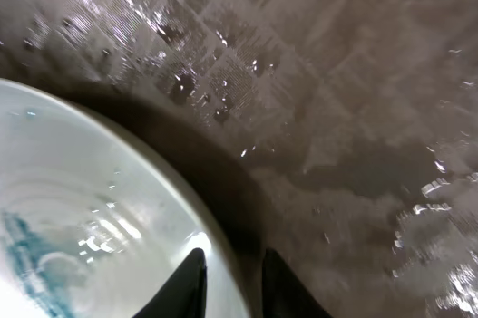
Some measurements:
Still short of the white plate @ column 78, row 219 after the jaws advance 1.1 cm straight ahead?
Yes.
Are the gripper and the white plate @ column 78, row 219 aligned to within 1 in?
No.
